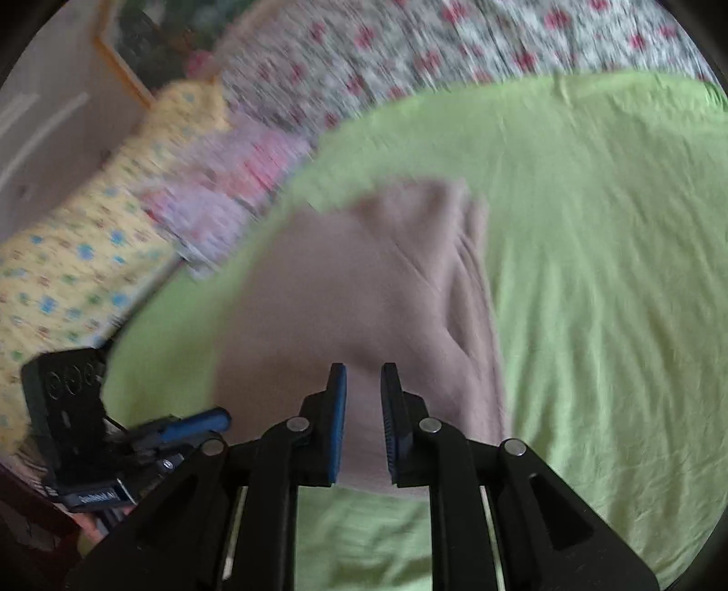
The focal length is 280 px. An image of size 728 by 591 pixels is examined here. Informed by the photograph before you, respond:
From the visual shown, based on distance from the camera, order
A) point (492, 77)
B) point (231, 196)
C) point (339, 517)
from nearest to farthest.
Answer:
point (339, 517), point (492, 77), point (231, 196)

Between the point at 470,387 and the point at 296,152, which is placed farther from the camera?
the point at 296,152

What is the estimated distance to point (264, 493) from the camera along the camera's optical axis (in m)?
0.051

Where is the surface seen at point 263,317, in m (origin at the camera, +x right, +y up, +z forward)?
(-0.081, -0.014, 0.223)

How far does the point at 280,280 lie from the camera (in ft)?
0.805

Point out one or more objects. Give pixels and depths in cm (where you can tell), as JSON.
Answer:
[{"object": "floral bedspread", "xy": [410, 55]}, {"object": "pink patterned cloth", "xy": [228, 191], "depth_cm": 50.2}, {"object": "yellow patterned cloth", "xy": [68, 255]}, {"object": "pink garment", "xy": [355, 291], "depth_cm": 18.7}, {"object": "green sheet", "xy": [592, 273], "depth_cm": 15.9}]

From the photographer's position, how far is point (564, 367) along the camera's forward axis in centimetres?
13.9

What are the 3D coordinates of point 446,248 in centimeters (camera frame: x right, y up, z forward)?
(5.6, 3.4, 17.7)

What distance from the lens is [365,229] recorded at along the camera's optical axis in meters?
0.239

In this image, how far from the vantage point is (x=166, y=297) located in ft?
1.640

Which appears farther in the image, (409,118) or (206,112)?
(206,112)

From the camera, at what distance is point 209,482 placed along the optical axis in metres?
0.052

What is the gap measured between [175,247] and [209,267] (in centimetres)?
10.1

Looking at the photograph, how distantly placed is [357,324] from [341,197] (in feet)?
1.024

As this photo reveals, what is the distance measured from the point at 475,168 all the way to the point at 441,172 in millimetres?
48

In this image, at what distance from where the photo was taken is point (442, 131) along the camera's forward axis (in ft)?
1.221

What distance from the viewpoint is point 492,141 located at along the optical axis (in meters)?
0.305

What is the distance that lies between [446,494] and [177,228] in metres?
0.625
